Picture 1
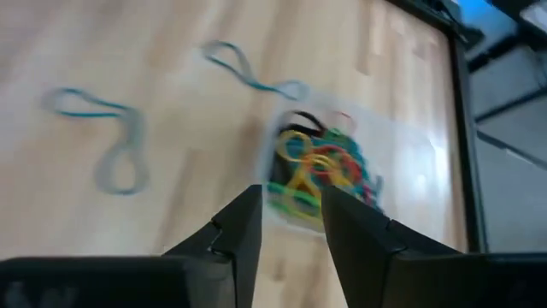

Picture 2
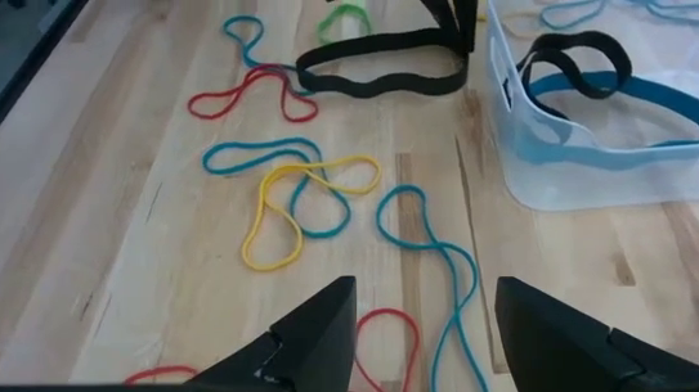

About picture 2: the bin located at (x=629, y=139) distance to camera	292 mm
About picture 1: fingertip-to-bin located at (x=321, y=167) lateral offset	42 mm right
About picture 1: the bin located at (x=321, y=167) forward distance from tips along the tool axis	171 mm
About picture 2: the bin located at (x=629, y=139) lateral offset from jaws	155 mm right
